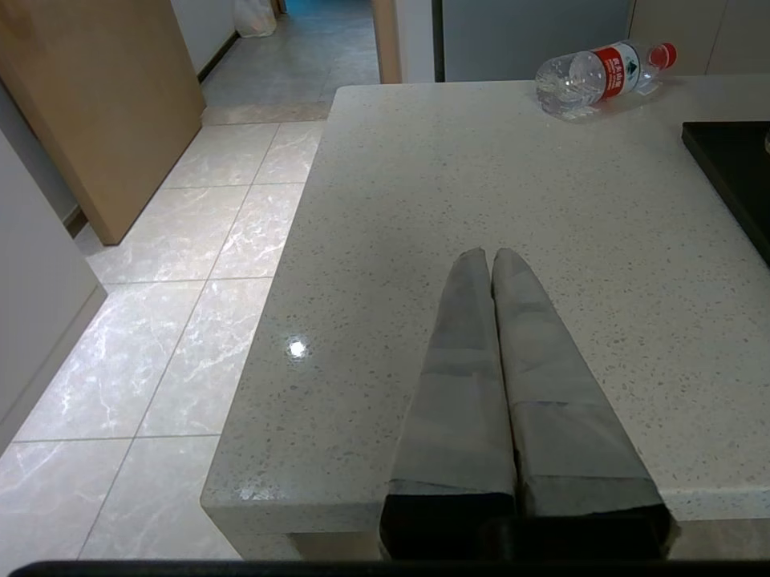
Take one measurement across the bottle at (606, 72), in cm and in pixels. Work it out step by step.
Physical span ≈ 6.0 cm
Edges: (599, 48), (613, 96)
Span in the image = √((613 − 599)² + (96 − 48)²) = 50 px
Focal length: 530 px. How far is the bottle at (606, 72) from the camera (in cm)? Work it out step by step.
Distance = focal length × physical span ÷ span in the image = 530 × 6.0 ÷ 50 = 63.6 cm
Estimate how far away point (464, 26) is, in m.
1.539
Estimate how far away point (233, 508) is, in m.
0.293
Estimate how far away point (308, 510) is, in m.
0.295
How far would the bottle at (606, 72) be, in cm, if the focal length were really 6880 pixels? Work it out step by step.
Distance = focal length × physical span ÷ span in the image = 6880 × 6.0 ÷ 50 = 825.6 cm
